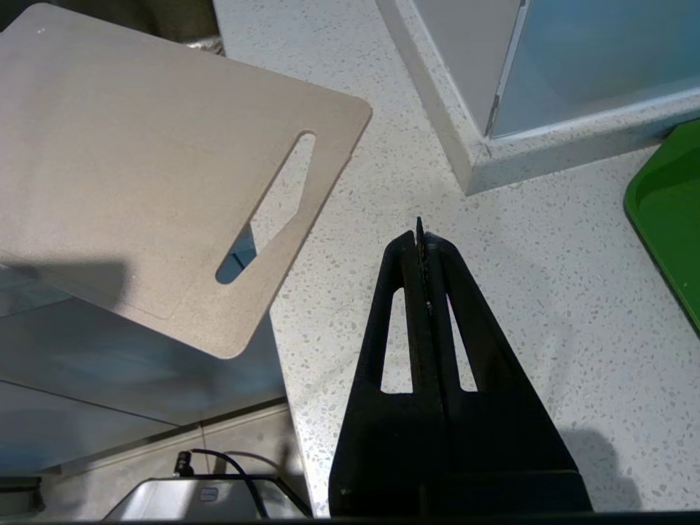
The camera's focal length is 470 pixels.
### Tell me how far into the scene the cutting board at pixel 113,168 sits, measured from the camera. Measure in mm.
Roughly 398 millimetres.

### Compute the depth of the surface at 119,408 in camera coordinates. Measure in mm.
It's about 815 millimetres away.

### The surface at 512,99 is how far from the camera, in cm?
Close to 30.5 centimetres.

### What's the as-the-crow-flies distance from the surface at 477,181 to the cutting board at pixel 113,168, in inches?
Around 11.7 inches.

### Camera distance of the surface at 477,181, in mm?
The surface at 477,181 sits about 360 millimetres away.

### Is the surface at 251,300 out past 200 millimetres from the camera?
yes

